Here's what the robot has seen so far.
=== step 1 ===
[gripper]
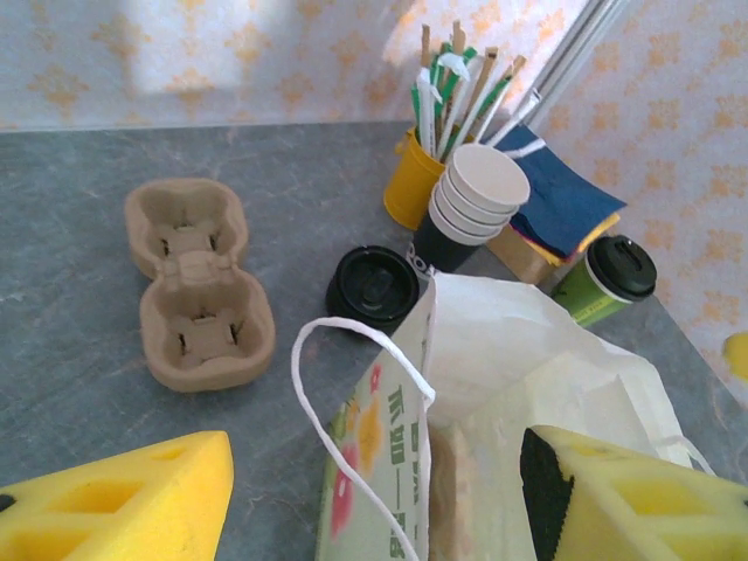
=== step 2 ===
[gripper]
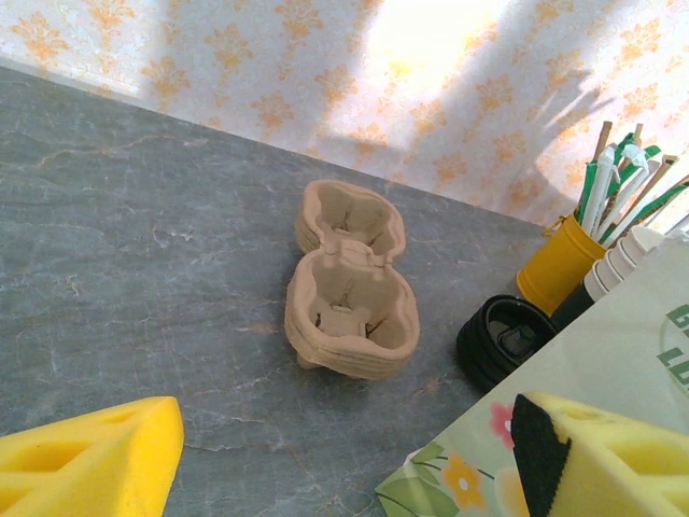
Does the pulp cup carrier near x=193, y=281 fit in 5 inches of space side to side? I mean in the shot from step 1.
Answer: yes
